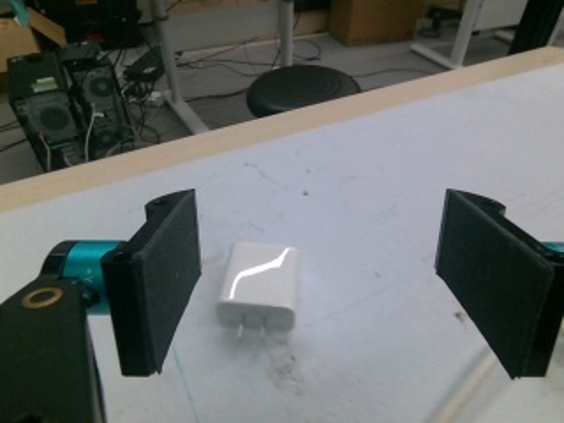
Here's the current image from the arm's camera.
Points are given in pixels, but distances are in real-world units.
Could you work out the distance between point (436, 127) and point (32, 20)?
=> approximately 89.1 inches
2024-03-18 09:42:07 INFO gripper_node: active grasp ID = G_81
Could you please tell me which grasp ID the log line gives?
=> G_81
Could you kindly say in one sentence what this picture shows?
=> The picture shows a gripper's two black fingers open on either side of a white charger on a white table, with a cluttered room behind.
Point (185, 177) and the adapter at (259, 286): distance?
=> approximately 6.4 inches
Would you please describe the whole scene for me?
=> A white plug-in charger with metal prongs lies on a scuffed white tabletop, between two black gripper fingers. The table has a light wooden edge, and beyond it are a black stool, computer equipment, table legs and cables on a grey floor.
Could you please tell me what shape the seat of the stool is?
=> Round
